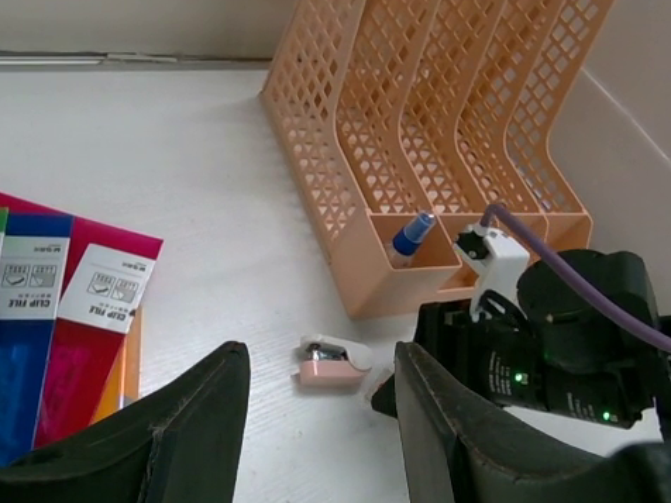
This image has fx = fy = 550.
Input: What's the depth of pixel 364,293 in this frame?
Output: I'd say 20.3in.
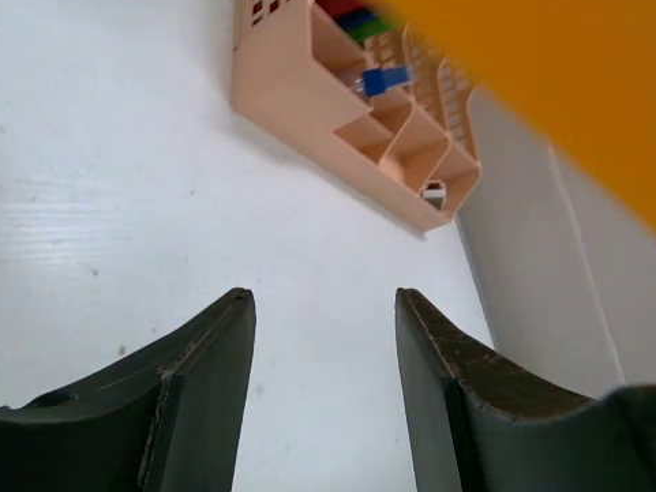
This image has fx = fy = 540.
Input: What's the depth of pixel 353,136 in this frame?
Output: I'd say 20.5in.
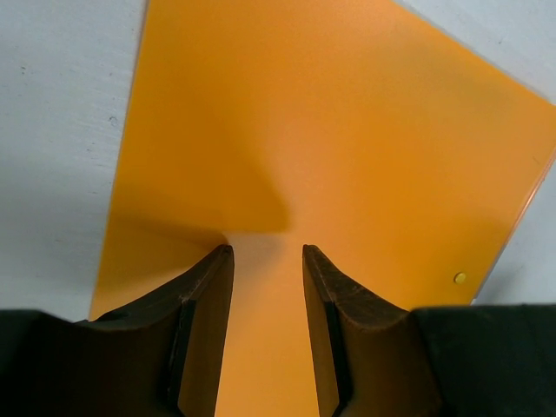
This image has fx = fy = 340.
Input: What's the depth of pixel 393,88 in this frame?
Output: I'd say 5.9in.
